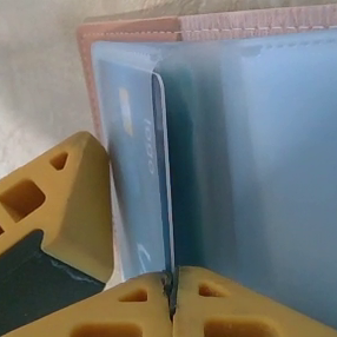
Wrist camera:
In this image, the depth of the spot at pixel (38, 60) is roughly 19cm.
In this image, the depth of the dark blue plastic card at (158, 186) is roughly 11cm.
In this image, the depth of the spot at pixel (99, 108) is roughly 14cm.
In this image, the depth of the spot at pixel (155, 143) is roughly 11cm.
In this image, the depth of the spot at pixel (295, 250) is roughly 9cm.
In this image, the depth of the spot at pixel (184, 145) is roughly 11cm.
